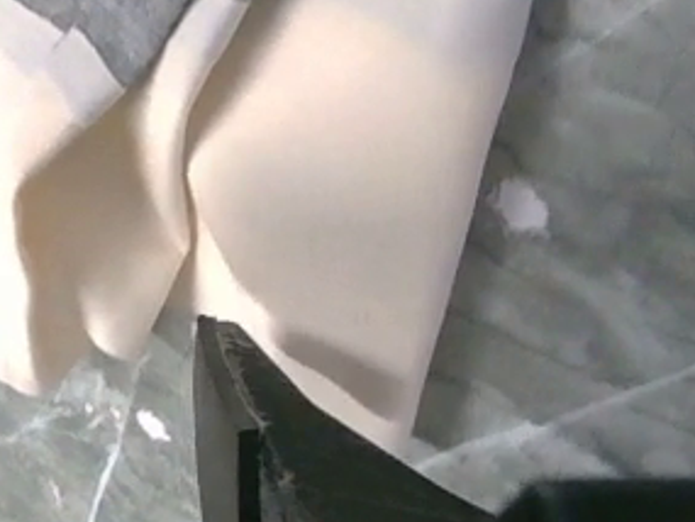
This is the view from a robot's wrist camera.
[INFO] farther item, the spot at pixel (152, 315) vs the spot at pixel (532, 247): spot at pixel (152, 315)
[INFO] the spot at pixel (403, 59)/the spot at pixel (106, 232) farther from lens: spot at pixel (106, 232)
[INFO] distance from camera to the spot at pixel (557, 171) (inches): 5.4
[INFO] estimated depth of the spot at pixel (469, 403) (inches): 6.3
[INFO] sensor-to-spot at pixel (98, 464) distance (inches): 8.7
